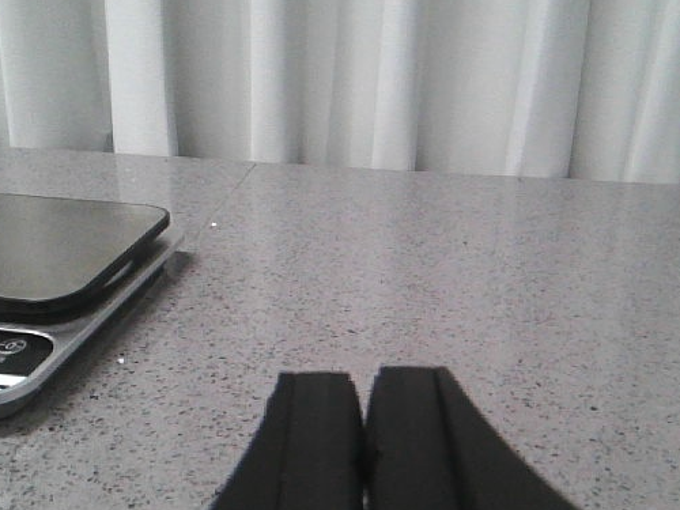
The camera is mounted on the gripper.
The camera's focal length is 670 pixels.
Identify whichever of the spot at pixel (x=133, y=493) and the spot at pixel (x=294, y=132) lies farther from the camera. The spot at pixel (x=294, y=132).
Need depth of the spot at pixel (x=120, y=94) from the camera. Roughly 70.3 centimeters.
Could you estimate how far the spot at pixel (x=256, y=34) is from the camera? Roughly 66.4 centimeters.
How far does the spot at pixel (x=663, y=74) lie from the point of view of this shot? Roughly 65.3 centimeters.
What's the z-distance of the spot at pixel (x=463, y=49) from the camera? Roughly 68.4 centimeters.
